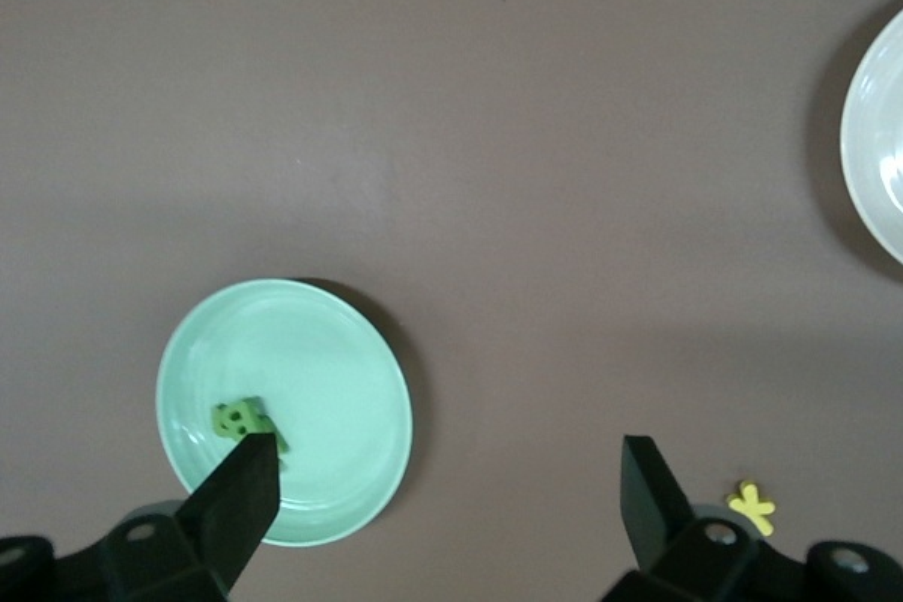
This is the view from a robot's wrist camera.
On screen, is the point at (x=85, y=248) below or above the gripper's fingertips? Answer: Above
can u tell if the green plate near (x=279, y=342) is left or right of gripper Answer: Left
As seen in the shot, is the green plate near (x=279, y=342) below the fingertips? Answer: No
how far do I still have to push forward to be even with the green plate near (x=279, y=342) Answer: Roughly 276 mm
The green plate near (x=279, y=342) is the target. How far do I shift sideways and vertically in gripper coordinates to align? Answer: Left 148 mm / down 34 mm
